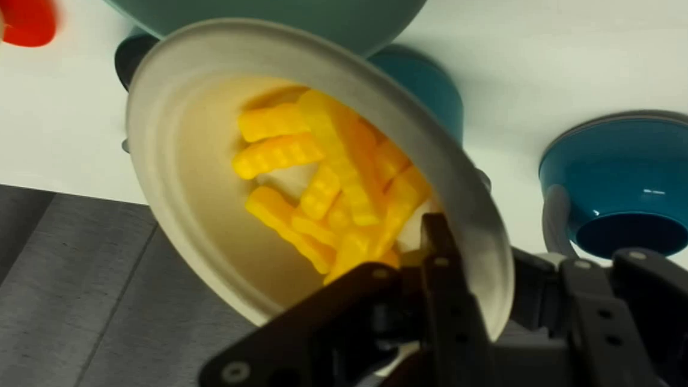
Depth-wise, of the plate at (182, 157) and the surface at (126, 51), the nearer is the plate at (182, 157).
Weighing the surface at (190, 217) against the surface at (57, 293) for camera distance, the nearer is the surface at (190, 217).
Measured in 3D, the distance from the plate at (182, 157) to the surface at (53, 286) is 85.8 centimetres.
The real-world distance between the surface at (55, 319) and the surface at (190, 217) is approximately 83.1 centimetres.
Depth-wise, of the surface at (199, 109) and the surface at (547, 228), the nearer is the surface at (199, 109).
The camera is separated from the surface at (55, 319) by 86.5 centimetres.
